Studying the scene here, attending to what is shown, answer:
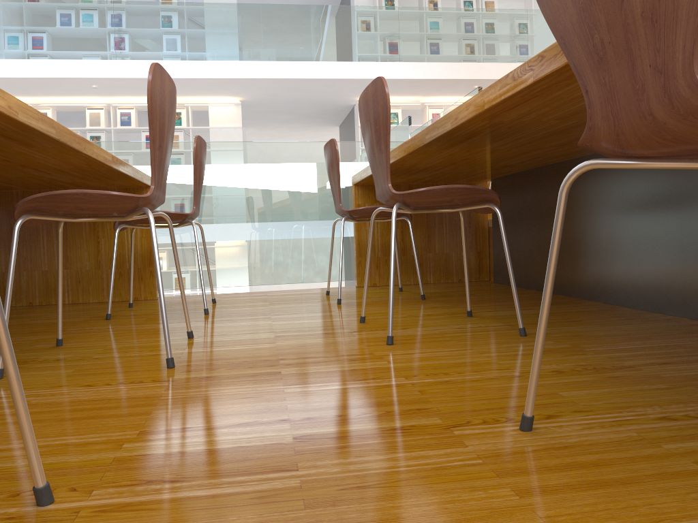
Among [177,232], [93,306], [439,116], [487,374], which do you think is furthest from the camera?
[439,116]

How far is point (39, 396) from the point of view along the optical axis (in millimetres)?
1137

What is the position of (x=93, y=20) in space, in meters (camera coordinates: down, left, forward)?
(-2.99, 3.17, 7.50)

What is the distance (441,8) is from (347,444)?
8297mm

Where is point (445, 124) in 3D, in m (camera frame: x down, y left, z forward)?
(-0.38, -0.27, 1.67)

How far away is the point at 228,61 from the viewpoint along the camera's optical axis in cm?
765

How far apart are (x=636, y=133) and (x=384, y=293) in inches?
88.6

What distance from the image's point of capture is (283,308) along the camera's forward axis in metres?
2.44

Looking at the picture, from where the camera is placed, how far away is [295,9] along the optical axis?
786cm

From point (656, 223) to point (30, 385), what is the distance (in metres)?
1.80

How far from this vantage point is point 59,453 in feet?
2.69

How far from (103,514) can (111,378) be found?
0.68 meters

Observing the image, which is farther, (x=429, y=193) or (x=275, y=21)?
(x=275, y=21)

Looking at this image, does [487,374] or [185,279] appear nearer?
[487,374]

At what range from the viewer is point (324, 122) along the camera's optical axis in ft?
35.7

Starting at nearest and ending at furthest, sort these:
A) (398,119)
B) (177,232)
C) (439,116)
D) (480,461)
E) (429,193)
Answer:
(480,461) < (429,193) < (177,232) < (439,116) < (398,119)

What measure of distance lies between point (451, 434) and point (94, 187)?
254 cm

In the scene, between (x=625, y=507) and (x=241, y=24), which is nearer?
(x=625, y=507)

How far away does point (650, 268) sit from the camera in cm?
195

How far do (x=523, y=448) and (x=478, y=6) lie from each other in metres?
9.82

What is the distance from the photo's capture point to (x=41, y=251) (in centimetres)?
290

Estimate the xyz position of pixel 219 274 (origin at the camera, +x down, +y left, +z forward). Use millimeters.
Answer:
(66, 679, 3180)

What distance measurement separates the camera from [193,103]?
28.3 feet
